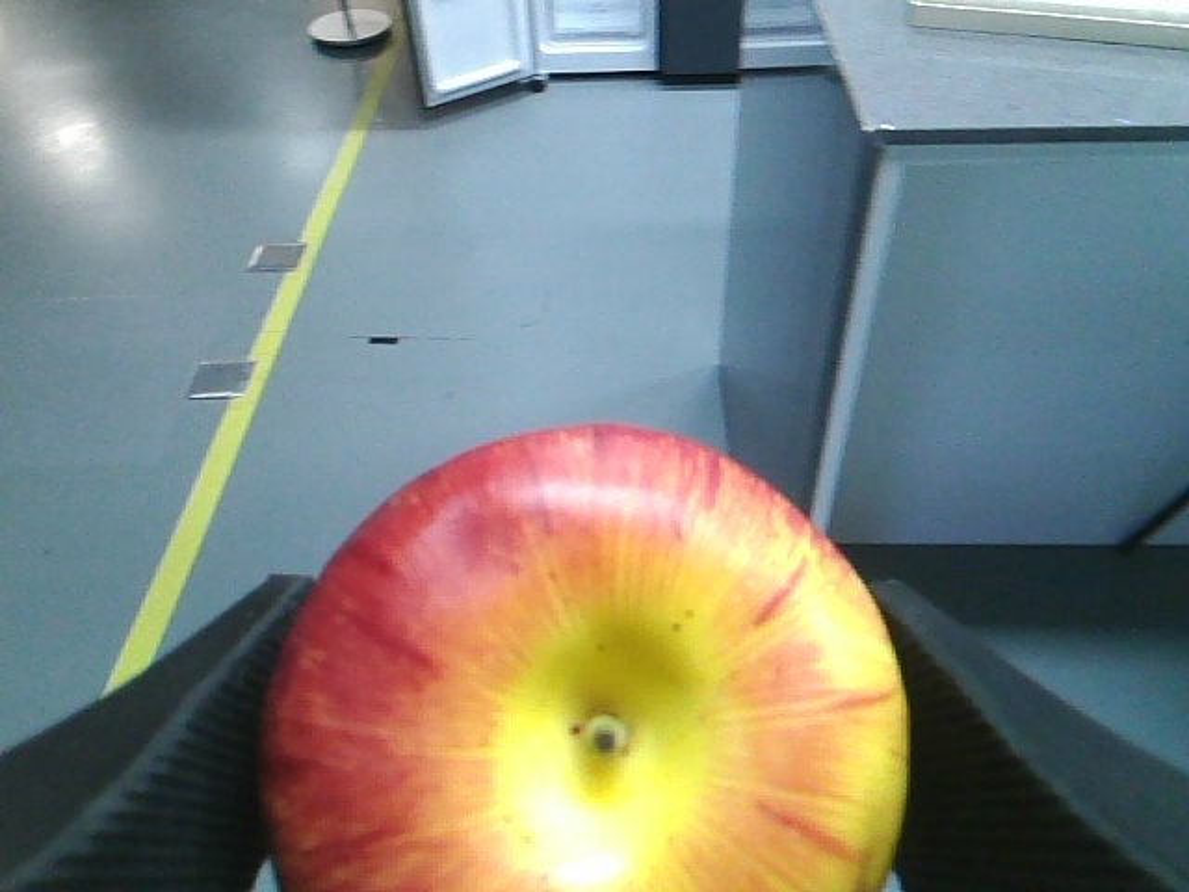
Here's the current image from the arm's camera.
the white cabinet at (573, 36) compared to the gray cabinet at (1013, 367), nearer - the gray cabinet
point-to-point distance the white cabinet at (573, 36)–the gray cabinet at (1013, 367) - 211.5 cm
